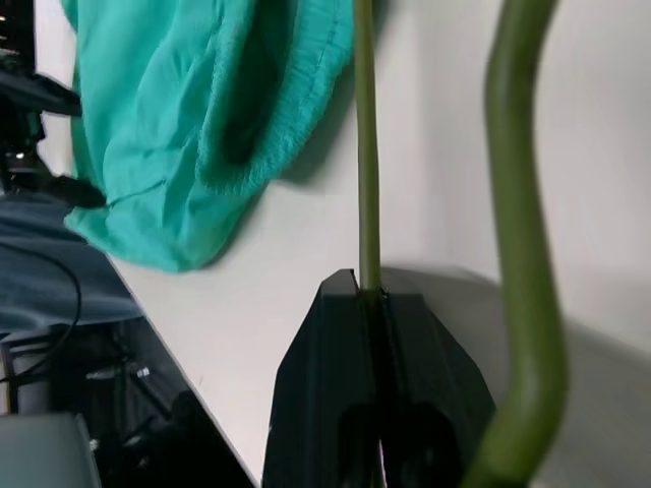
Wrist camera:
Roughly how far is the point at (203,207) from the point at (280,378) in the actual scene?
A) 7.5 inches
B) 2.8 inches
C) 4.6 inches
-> C
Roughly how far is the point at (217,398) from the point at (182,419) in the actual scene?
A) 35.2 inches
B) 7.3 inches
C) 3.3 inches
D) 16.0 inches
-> B
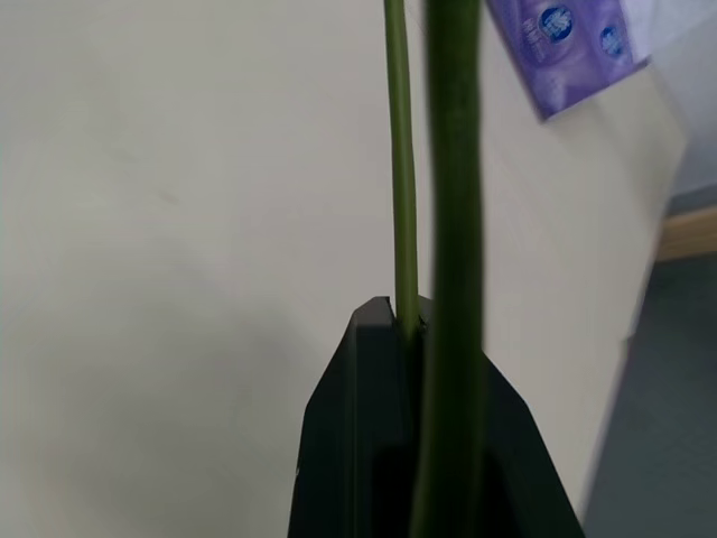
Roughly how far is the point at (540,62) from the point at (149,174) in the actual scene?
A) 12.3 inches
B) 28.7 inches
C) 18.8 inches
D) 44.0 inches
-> A
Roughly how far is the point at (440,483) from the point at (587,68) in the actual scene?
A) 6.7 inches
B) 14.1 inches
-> B
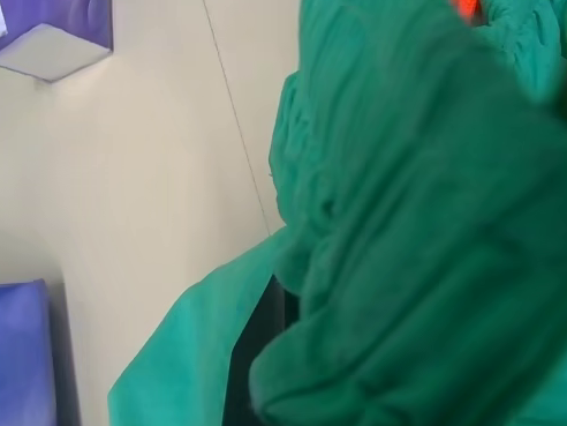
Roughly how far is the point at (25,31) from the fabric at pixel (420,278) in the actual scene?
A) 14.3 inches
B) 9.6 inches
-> A
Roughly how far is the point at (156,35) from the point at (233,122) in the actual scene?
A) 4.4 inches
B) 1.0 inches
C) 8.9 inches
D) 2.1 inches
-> A
